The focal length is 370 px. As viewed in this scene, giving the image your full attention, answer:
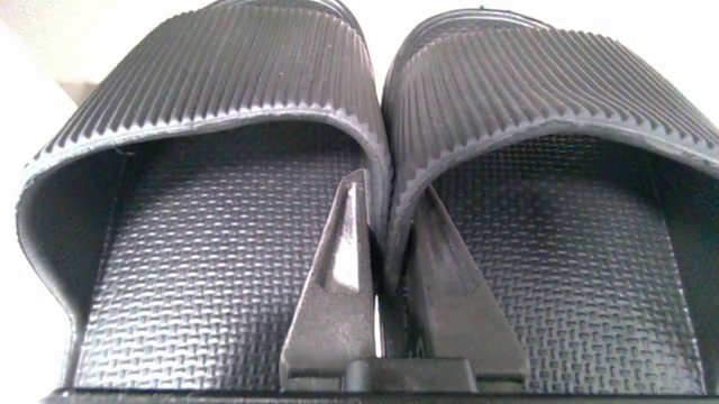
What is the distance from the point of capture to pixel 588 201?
126mm

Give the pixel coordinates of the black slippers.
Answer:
(225, 225)

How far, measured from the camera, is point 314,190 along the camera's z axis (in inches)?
4.92

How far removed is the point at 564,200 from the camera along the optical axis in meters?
0.13

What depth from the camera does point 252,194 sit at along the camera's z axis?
0.13m
